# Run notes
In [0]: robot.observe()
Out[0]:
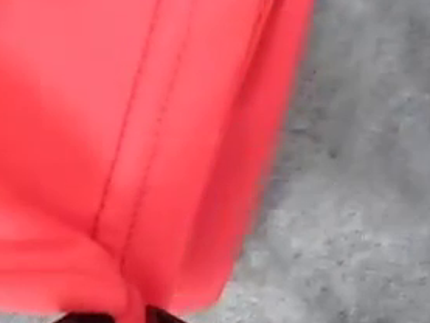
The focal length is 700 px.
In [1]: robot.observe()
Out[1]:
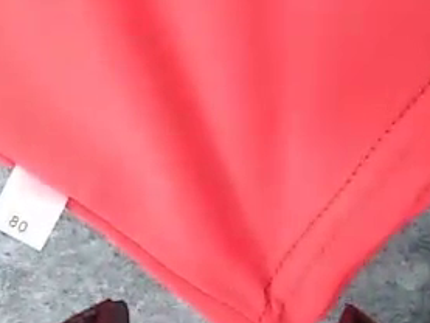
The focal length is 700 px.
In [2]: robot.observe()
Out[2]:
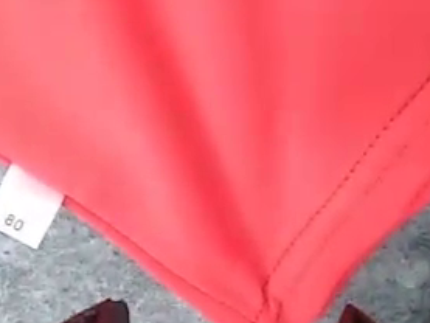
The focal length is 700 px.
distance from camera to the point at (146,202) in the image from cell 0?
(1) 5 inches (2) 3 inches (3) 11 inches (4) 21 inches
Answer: 1
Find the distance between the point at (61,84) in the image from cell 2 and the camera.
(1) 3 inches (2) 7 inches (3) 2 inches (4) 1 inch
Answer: 2
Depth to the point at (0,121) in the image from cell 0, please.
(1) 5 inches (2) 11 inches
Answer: 1
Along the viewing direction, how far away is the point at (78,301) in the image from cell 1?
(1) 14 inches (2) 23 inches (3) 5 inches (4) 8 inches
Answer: 4
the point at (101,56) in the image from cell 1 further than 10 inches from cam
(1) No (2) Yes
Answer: 1
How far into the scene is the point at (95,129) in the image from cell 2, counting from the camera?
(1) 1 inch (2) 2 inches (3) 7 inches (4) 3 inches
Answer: 3
